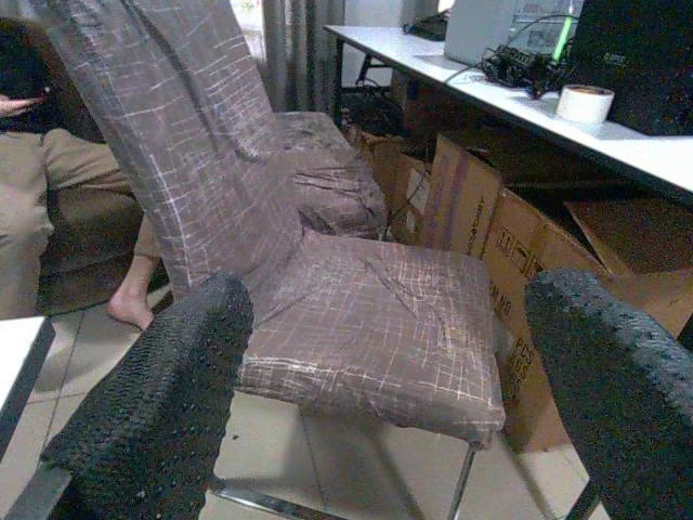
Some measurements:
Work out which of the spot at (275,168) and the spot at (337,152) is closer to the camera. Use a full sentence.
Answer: Of the spot at (275,168) and the spot at (337,152), nearest the camera position is the spot at (275,168).
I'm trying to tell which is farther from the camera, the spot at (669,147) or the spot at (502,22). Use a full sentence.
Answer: As for the spot at (669,147) and the spot at (502,22), the farther away is the spot at (502,22).
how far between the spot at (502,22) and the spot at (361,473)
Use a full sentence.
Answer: Taking depth into account, the spot at (502,22) and the spot at (361,473) are 40.9 inches apart.
